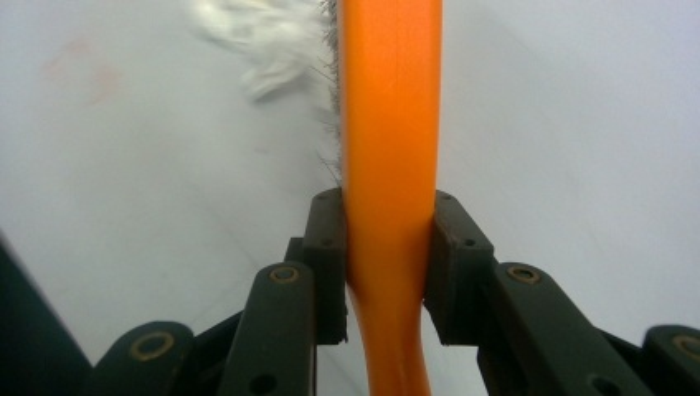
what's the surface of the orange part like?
smooth and plain
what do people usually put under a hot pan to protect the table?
a trivet
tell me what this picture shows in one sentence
a dark two-jaw gripper is holding an orange brush by its handle above a whitish surface, with something white and crumpled lying nearby.
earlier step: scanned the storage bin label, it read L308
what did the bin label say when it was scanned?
L308
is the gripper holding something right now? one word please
yes
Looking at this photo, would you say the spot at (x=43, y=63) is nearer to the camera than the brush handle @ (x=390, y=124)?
nope
